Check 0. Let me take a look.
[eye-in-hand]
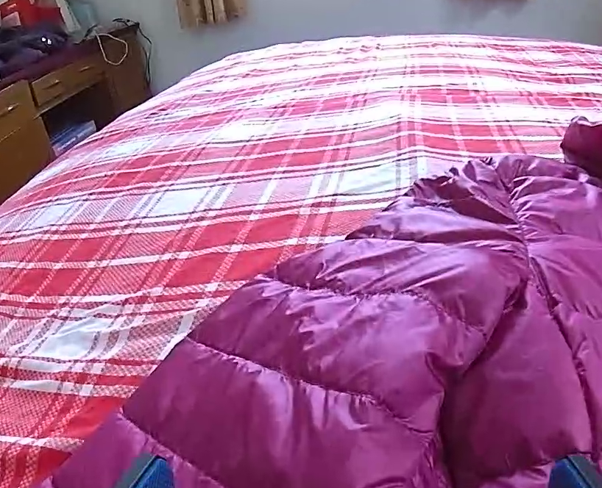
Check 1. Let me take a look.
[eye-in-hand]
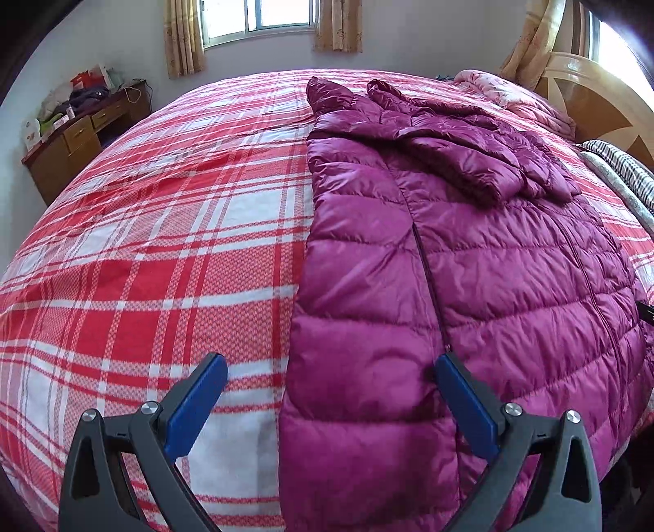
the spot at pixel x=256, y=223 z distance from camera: 16.8 centimeters
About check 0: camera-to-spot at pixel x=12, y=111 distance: 138.4 centimeters
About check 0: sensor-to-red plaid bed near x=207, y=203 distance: 37.4 centimeters
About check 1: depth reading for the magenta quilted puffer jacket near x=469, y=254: 13.6 centimeters
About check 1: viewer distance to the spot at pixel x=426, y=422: 8.7 centimeters
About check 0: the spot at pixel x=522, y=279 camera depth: 16.3 centimeters
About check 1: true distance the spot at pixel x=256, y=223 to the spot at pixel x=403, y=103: 31.9 centimeters
